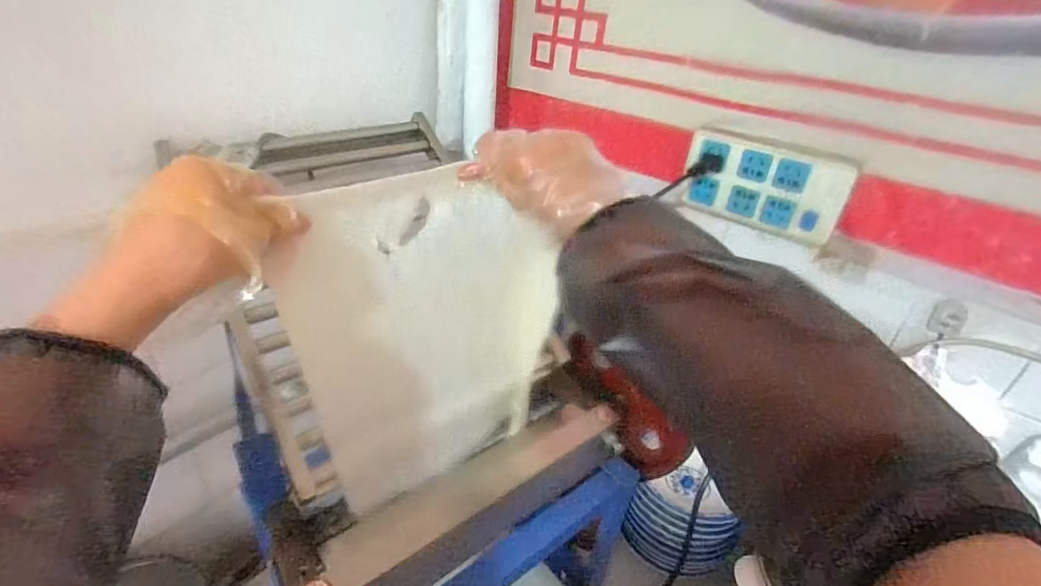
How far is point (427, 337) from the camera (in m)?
0.416
